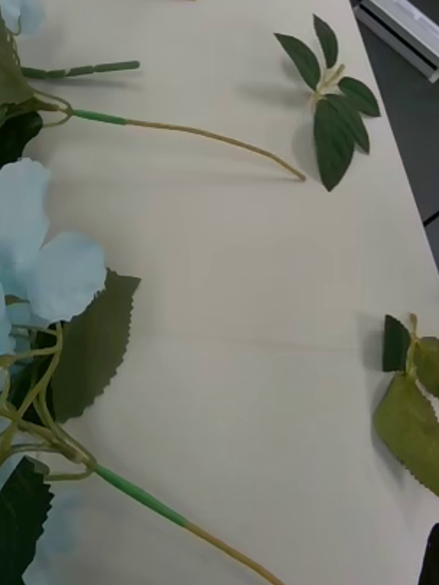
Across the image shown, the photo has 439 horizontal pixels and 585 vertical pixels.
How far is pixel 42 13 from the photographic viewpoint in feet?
1.140

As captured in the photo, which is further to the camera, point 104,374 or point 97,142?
point 97,142

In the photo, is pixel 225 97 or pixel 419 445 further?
pixel 225 97

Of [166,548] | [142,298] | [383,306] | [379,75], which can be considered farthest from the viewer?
[379,75]

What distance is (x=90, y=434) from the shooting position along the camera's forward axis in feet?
0.870

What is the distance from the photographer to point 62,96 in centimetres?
35.4

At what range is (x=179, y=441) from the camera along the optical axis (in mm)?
281

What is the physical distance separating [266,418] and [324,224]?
0.149m

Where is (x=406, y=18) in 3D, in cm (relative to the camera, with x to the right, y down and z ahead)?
(67.1, -99.0, 203.2)

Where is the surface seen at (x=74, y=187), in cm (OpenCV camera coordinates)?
(-8.5, -6.2, 32.5)

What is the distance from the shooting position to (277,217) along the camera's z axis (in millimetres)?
378

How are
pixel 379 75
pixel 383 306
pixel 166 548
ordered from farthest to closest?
pixel 379 75
pixel 383 306
pixel 166 548

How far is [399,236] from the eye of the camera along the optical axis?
0.416 metres

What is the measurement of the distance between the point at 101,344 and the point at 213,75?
0.240 meters

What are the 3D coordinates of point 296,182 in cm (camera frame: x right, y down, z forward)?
(5.4, -7.8, 40.1)

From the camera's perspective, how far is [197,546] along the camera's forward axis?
26.2cm

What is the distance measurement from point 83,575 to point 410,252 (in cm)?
29.9

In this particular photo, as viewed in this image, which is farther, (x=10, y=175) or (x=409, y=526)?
(x=409, y=526)

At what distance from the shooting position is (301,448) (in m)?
0.306

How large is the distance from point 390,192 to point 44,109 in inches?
10.30

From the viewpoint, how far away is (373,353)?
1.168ft

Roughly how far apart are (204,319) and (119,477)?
9.9 cm

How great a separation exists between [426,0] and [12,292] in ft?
8.602
